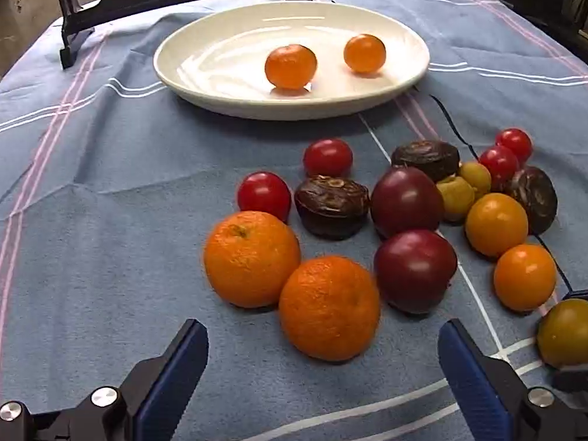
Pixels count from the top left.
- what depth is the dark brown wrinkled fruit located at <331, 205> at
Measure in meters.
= 0.182
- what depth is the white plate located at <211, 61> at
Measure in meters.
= 0.311
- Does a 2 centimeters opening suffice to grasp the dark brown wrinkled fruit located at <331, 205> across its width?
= no
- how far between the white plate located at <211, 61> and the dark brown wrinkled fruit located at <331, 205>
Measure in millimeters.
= 230
